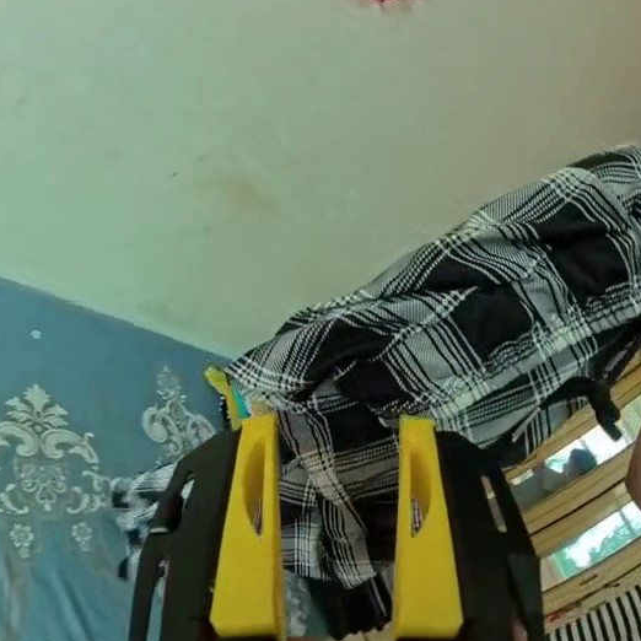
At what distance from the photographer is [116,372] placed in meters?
0.95

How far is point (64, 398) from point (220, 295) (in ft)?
2.13

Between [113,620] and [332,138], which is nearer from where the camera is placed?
[113,620]

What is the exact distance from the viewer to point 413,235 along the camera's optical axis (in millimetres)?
1382

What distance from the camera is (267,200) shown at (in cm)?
105.2

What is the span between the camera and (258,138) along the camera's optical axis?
2.940 ft

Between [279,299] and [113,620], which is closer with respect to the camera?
[113,620]

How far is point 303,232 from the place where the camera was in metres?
1.20

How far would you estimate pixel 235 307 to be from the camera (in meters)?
1.33

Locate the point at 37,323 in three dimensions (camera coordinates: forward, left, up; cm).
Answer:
(80.2, 78.8, 5.4)

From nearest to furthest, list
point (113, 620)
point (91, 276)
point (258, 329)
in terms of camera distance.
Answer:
point (113, 620)
point (91, 276)
point (258, 329)

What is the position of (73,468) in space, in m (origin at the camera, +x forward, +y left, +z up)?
(0.652, 0.603, -0.304)

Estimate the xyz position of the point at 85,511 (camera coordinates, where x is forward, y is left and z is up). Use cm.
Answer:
(60.5, 56.0, -39.2)

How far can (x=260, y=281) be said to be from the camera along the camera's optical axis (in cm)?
129.2

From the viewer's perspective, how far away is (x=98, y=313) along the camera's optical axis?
1021 millimetres

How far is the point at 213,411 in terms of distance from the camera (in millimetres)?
1200

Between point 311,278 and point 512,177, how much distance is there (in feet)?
3.05

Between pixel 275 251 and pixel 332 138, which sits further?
pixel 275 251

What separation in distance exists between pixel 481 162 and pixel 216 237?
0.97 meters

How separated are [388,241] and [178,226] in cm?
77.0

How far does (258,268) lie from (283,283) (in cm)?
13.3

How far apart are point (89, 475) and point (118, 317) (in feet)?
1.98

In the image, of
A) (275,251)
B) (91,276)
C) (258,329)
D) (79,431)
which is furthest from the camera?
(258,329)
